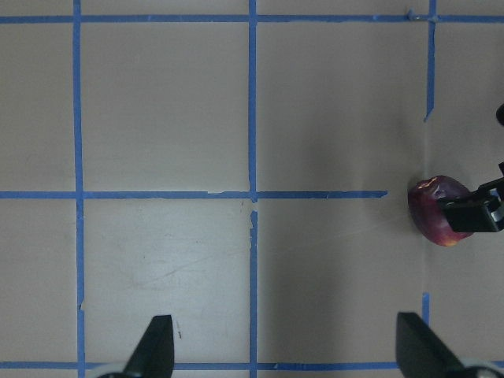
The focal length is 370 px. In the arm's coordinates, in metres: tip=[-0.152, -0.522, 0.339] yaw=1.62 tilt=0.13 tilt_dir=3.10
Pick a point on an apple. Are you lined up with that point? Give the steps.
Apple: pixel (428, 216)
Where the gripper would land: (262, 235)
Gap right in the picture ≈ 0.205 m
Gap up in the picture ≈ 0.028 m
Picture right, in the arm's axes = (cos(yaw), sin(yaw)) = (cos(1.62), sin(1.62)) = (-0.049, 0.999)
Picture up, in the arm's axes = (-sin(yaw), cos(yaw)) = (-0.999, -0.049)
Move = gap right · picture right + gap up · picture up = 0.205 · (-0.049, 0.999) + 0.028 · (-0.999, -0.049) = (-0.038, 0.203) m
Target = tip + move = (-0.152, -0.522) + (-0.038, 0.203) = (-0.190, -0.319) m
Distance to move = √((-0.038)² + 0.203²) = 0.207 m
Lined up (within 0.02 m)? 0.207 ≥ 0.02, so no
